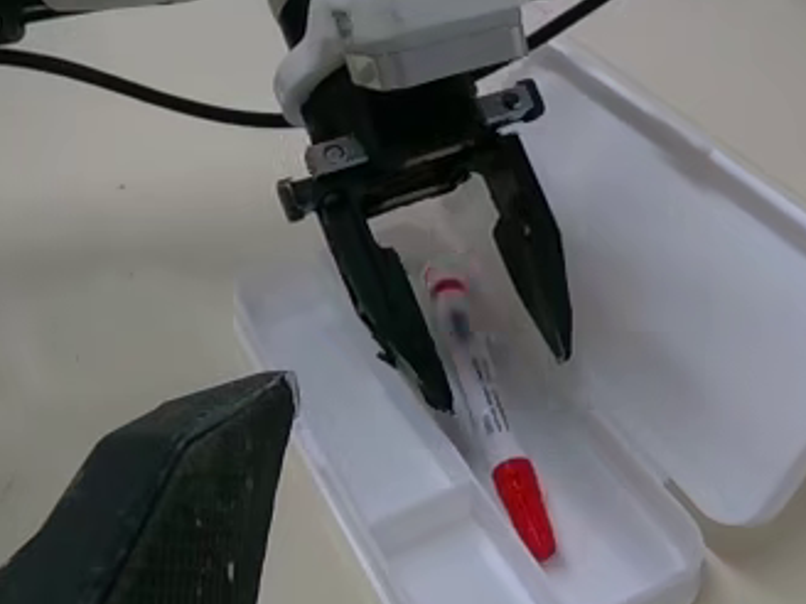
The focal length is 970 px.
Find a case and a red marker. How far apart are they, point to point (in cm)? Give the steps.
Case: pixel (735, 327), depth ≈ 30.5 cm
Red marker: pixel (517, 487), depth ≈ 30.7 cm
Difference across the image ≈ 8.6 cm
Depth difference = 30.7 - 30.5 = 0.2 cm
Total distance = sqrt(difference across the image^2 + depth difference^2) = sqrt(8.6^2 + 0.2^2) = 8.6 cm
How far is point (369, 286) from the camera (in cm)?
31.2
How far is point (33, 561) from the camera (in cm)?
6.5
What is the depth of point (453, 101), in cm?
30.7
